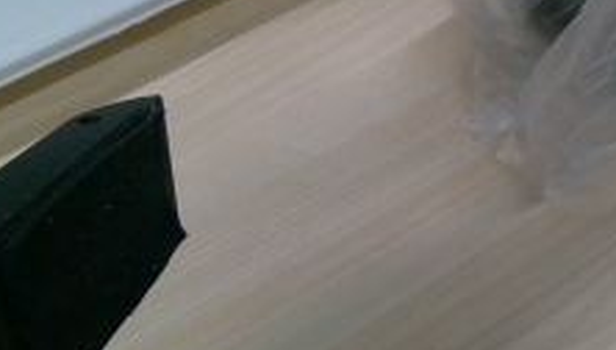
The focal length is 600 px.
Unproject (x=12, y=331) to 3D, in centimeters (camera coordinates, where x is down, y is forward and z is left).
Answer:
(1.6, 7.0, 3.0)

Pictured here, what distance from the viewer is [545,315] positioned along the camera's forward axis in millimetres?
191

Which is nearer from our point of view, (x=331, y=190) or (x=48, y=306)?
(x=48, y=306)

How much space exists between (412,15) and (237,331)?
0.132 m

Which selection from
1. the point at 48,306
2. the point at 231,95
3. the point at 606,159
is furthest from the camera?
the point at 231,95

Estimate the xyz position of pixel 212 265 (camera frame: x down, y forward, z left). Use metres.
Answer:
(0.029, 0.207, 0.030)

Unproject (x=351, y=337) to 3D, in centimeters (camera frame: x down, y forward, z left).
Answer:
(5.1, 19.5, -1.4)

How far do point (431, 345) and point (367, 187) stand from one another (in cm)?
5.6

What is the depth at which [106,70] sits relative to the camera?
9.19 inches

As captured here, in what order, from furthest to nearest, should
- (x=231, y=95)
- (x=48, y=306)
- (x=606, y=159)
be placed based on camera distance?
(x=231, y=95), (x=606, y=159), (x=48, y=306)

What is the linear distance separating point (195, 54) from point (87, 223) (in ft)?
0.529

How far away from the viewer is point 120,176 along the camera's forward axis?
0.287 ft

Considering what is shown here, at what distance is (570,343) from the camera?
18.8cm

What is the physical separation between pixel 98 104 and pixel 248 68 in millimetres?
53

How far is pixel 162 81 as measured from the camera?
0.230 m

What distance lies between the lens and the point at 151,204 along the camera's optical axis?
0.095 meters

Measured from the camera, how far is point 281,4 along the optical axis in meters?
0.238

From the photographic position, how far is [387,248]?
0.667 feet

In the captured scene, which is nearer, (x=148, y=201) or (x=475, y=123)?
(x=148, y=201)

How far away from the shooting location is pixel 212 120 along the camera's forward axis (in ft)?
0.733

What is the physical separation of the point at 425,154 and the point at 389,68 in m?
0.037

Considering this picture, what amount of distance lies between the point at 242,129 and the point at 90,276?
14.2 centimetres
